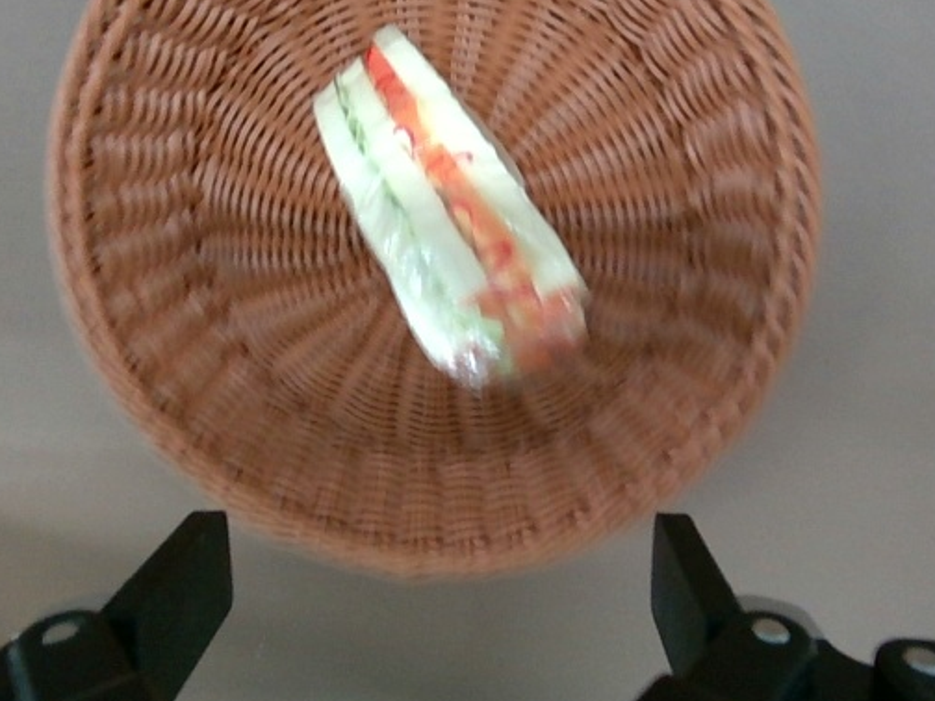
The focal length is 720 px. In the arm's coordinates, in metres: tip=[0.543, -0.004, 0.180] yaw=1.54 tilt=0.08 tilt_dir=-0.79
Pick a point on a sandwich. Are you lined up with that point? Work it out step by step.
Sandwich: pixel (449, 249)
Going straight down, the gripper lands at: (494, 319)
Gap right in the picture ≈ -0.006 m
Gap up in the picture ≈ 0.053 m
Picture right, in the arm's axes = (cos(yaw), sin(yaw)) = (cos(1.54), sin(1.54)) = (0.031, 1.000)
Picture up, in the arm's axes = (-sin(yaw), cos(yaw)) = (-1.000, 0.031)
Move = gap right · picture right + gap up · picture up = -0.006 · (0.031, 1.000) + 0.053 · (-1.000, 0.031) = (-0.053, -0.004) m
Goal = tip + move = (0.543, -0.004) + (-0.053, -0.004) = (0.490, -0.008) m
Distance to move = √((-0.053)² + (-0.004)²) = 0.053 m
Lined up (within 0.02 m)? 0.053 ≥ 0.02, so no
